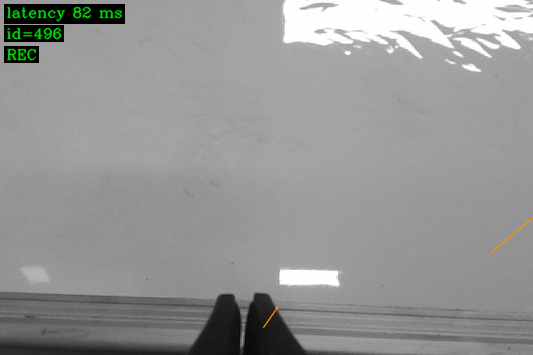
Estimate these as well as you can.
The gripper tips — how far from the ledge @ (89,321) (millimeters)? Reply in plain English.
Roughly 76 millimeters.

